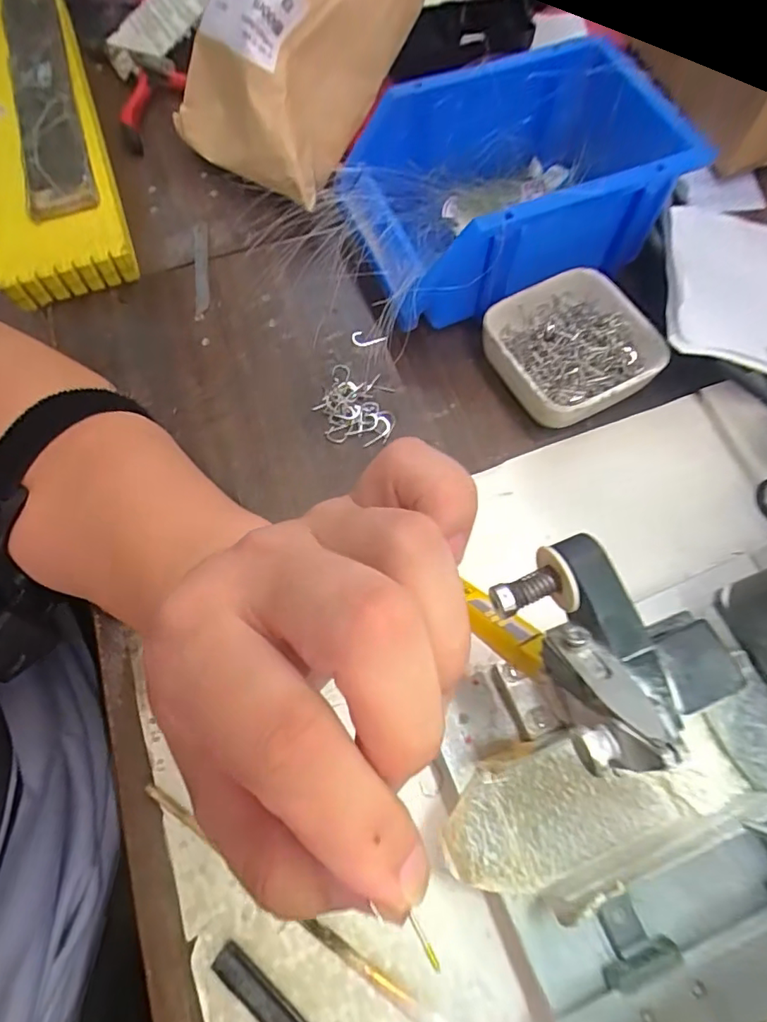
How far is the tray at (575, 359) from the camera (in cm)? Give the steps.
Edge pixels: (503, 383), (634, 304)
True size ~ 8.8 cm
Apparent size = sqrt((634 - 503)**2 + (383 - 304)**2) = 153 px
Focal length ~ 550 px
Depth = focal length * true size / apparent size = 550 * 8.8 / 153 = 31.6 cm
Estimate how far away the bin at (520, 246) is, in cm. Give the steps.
Edge pixels: (353, 232), (690, 123)
True size ~ 21.4 cm
Apparent size = sqrt((690 - 353)**2 + (232 - 123)**2) = 354 px
Depth = focal length * true size / apparent size = 550 * 21.4 / 354 = 33.2 cm
